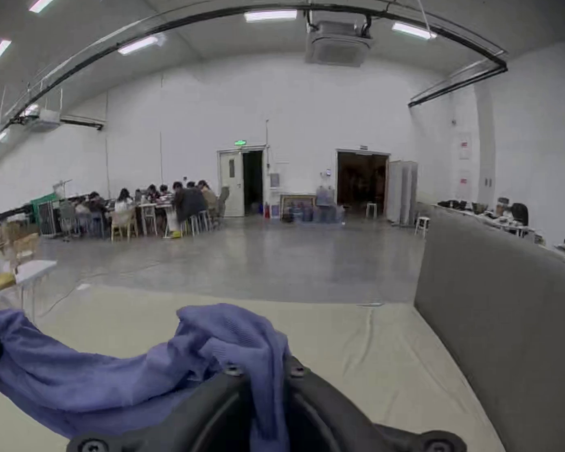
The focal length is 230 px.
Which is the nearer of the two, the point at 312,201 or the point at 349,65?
the point at 349,65

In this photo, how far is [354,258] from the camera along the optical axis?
11.584ft

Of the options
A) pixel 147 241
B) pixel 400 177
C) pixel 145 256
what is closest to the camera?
pixel 145 256

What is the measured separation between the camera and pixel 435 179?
657.4 cm

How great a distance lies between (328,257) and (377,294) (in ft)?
4.223

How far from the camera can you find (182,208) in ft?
14.706

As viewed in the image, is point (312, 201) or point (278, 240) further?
point (312, 201)

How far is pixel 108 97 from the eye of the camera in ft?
20.489

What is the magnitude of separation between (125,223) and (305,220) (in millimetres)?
4568

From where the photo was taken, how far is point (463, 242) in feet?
2.353

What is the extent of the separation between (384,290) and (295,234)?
2.826 meters

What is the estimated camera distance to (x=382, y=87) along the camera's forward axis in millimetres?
6120

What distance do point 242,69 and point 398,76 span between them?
4.896 meters

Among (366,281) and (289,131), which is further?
(289,131)

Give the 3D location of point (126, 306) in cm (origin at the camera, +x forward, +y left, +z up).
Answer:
(102.5, 85.8, -42.3)

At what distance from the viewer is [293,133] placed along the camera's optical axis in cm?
655.3

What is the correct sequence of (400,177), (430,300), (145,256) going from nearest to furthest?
(430,300) → (145,256) → (400,177)

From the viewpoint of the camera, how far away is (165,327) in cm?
88.6

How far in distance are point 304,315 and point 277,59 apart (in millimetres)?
7526

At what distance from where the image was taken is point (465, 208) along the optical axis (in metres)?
4.273

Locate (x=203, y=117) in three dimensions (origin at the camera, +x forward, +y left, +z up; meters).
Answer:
(6.472, 2.353, 3.427)

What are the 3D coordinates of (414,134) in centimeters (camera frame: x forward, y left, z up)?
(636.8, -419.9, 303.7)

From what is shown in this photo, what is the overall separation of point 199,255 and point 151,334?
2871 millimetres
